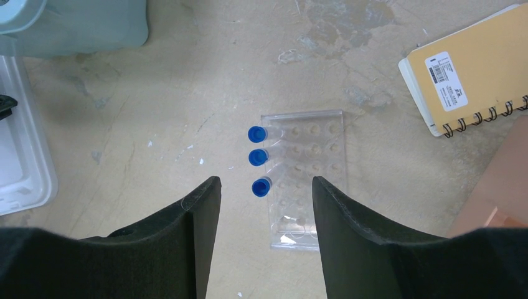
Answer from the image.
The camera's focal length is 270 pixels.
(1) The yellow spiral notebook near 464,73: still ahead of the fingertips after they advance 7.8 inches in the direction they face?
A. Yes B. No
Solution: B.
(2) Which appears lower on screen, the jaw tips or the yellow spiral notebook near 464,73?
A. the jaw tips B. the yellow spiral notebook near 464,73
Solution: A.
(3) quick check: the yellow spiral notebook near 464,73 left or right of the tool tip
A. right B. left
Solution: A.
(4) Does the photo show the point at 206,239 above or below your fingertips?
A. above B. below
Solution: B.
